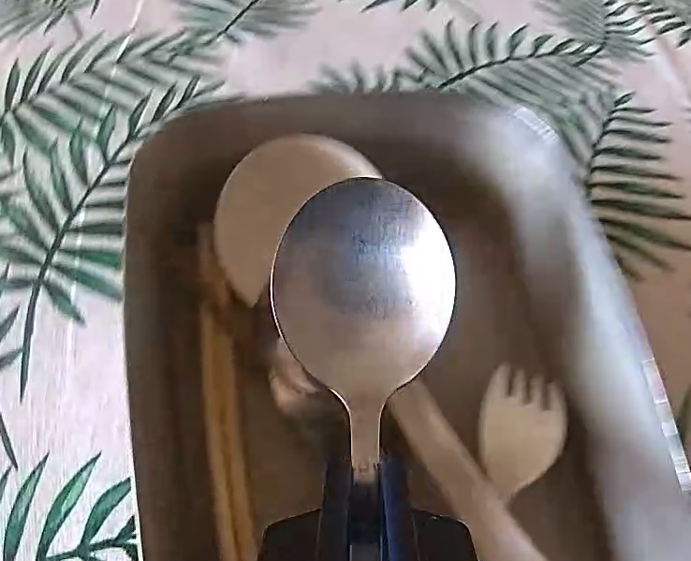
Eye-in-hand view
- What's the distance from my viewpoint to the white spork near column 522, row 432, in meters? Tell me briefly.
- Looks like 0.15 metres.
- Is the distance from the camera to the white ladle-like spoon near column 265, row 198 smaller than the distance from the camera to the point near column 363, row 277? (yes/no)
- no
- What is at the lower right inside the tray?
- A pale fork-like utensil
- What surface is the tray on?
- It is on a pale cloth with a green leaf pattern.
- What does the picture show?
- A gripper holds a shiny metal spoon over a grey-brown tray containing a pale ladle-like spoon, a small pale fork-like utensil and thin wooden sticks, on a leaf-patterned cloth.
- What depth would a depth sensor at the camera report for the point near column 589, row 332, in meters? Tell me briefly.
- 0.15 metres from the camera.
